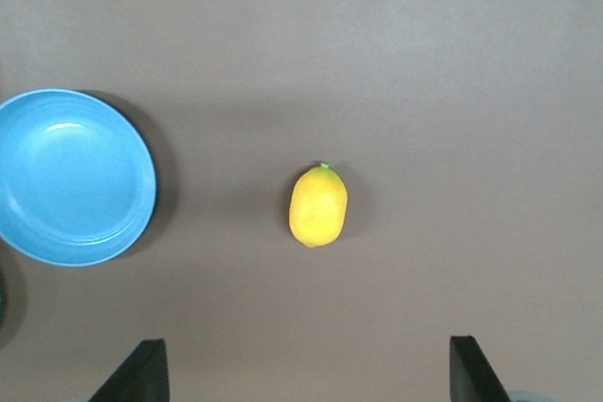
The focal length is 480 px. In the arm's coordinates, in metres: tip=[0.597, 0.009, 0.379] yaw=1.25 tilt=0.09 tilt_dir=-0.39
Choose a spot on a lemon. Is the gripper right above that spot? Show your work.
Lemon: at (318, 207)
Going straight down, the gripper lands at: (330, 153)
Error right in the picture ≈ -0.012 m
Error up in the picture ≈ -0.045 m
Picture right, in the arm's axes = (cos(yaw), sin(yaw)) = (cos(1.25), sin(1.25)) = (0.315, 0.949)
Picture up, in the arm's axes = (-sin(yaw), cos(yaw)) = (-0.949, 0.315)
Move = error right · picture right + error up · picture up = -0.012 · (0.315, 0.949) + (-0.045) · (-0.949, 0.315) = (0.039, -0.026) m
Goal = tip + move = (0.597, 0.009) + (0.039, -0.026) = (0.636, -0.017) m
Distance to move = √(0.039² + (-0.026)²) = 0.047 m
Lined up (within 0.02 m)? 0.047 ≥ 0.02, so no
